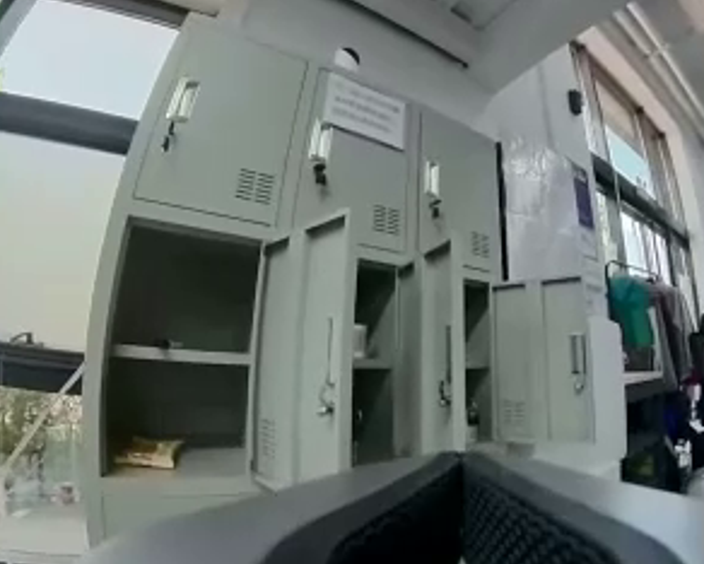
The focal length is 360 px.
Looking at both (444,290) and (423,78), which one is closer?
(444,290)

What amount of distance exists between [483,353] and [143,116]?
939 millimetres

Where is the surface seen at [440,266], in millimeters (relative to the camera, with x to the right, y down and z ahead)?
(157, -29, 647)

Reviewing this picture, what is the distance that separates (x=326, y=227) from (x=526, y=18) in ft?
5.505

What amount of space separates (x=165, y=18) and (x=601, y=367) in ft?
6.930

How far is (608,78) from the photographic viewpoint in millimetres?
3378

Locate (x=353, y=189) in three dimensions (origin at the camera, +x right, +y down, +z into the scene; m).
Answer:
(-0.002, -0.202, 0.798)

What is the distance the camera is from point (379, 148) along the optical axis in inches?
33.19

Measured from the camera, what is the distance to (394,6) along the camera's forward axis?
1417mm

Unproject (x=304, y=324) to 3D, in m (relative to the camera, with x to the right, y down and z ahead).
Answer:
(-0.071, 0.063, 0.561)

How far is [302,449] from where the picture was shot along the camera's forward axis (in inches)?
20.19

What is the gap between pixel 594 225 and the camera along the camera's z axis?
1.963 metres

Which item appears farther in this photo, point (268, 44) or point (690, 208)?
point (690, 208)

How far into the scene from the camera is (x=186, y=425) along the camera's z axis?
86.2 cm

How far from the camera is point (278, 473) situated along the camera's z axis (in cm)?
54.7

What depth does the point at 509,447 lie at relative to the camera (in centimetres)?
84.1

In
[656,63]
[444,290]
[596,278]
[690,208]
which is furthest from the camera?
[690,208]

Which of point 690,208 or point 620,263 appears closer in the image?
point 620,263

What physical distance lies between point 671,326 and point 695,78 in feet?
13.842

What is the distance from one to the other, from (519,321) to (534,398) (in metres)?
0.204

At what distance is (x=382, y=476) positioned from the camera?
95mm

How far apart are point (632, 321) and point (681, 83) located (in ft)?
13.363

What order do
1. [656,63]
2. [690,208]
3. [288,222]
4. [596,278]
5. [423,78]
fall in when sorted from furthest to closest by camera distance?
[690,208], [656,63], [596,278], [423,78], [288,222]
